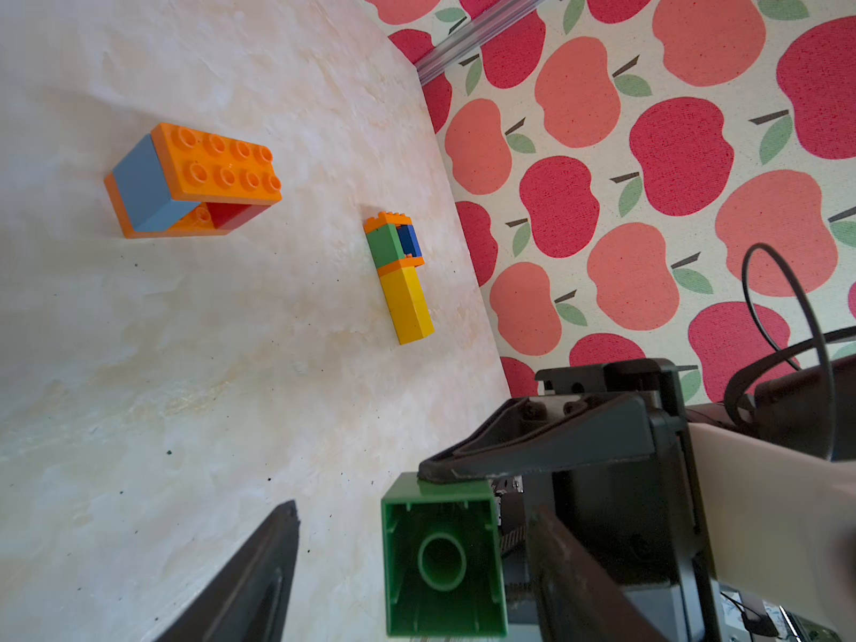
Towing the green brick at (442, 553) and the smooth light-blue block at (153, 210) away from the lens together, is the green brick at (442, 553) the trailing one?
1. yes
2. no
1.
To put a marker next to the smooth light-blue block at (153, 210) on the side nearest the green brick at (442, 553), should it go on the right or left of the smooth light-blue block at (153, 210) in the photo?
1. right
2. left
1.
In this photo, which edge of the orange-topped block at (214, 168) faces toward the green brick at (442, 553): right or left?
1. left
2. right
2.
Compared with panning left, does panning the camera right carry less or more chance of the smooth light-blue block at (153, 210) blocking the middle of the view?
1. more
2. less
2.
If the picture loses rows of pixels from its bottom, does the smooth light-blue block at (153, 210) outlast the green brick at (442, 553)?
1. yes
2. no
1.
Does the orange-topped block at (214, 168) fall inside the left half of the frame?
1. yes
2. no
1.
